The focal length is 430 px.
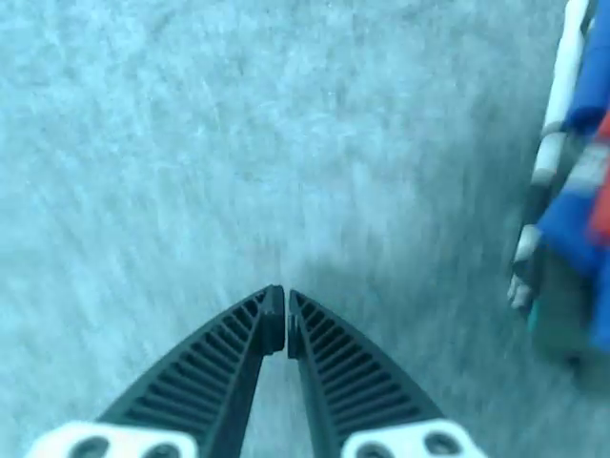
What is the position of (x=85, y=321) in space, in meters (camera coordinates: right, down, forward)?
(-0.078, 0.031, 0.147)

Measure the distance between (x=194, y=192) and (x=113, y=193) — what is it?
0.097ft

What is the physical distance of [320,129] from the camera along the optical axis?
0.166 metres

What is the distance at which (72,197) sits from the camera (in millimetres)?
158

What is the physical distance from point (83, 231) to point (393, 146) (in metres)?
0.118

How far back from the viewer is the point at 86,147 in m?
0.163

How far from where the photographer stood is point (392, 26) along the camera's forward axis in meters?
0.176

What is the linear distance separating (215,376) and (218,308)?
0.055 metres

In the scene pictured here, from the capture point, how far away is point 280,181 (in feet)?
0.526

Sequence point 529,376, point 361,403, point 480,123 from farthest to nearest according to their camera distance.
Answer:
point 480,123 > point 529,376 > point 361,403

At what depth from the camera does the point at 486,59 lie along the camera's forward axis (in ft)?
0.566

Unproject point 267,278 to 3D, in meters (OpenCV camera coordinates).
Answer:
(-0.017, 0.017, 0.151)

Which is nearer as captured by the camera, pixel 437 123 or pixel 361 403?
pixel 361 403

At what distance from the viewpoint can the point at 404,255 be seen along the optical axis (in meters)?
0.154

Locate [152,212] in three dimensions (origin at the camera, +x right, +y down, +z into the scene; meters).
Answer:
(-0.059, -0.006, 0.157)

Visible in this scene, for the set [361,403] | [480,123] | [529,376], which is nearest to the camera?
[361,403]

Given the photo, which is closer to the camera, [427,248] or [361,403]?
[361,403]

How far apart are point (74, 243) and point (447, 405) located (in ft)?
0.459

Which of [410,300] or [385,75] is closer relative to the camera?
[410,300]

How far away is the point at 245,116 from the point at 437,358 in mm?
113

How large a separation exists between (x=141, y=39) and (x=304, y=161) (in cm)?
8.5

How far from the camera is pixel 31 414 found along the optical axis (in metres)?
0.139

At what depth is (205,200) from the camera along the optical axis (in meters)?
0.158
